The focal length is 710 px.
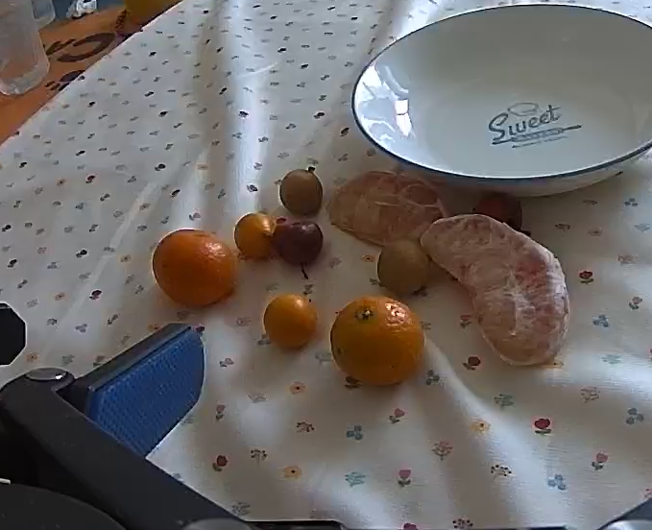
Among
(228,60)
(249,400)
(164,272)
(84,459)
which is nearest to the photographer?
(84,459)

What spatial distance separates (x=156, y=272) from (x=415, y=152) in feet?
0.544

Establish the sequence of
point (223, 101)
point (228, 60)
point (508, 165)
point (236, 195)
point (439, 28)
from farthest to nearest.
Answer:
point (228, 60) → point (223, 101) → point (439, 28) → point (236, 195) → point (508, 165)

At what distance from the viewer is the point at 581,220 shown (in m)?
0.360

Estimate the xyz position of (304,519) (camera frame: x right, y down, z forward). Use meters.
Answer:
(-0.011, 0.102, 0.273)

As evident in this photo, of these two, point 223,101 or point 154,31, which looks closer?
point 223,101

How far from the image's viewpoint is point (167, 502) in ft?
0.223

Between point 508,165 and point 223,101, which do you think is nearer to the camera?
point 508,165

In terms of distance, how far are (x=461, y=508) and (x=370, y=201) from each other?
182mm

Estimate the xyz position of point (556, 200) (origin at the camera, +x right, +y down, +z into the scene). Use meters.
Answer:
(0.125, -0.034, 0.376)

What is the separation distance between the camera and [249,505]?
28.5cm

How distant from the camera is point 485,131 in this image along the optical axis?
1.408 feet

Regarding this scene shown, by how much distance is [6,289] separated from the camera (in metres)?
0.433

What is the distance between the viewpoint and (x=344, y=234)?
39.6cm

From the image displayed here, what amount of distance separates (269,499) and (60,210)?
0.288 metres

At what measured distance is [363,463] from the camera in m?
0.289

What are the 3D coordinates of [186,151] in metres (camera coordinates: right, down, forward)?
(-0.100, -0.079, 0.501)

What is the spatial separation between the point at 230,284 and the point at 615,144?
0.759 feet

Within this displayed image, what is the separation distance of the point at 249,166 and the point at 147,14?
36.7 cm

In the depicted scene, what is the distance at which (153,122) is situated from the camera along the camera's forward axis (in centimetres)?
54.6

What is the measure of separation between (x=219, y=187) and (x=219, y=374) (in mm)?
154

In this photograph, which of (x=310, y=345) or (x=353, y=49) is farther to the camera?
(x=353, y=49)

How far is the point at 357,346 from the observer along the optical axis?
0.303 m
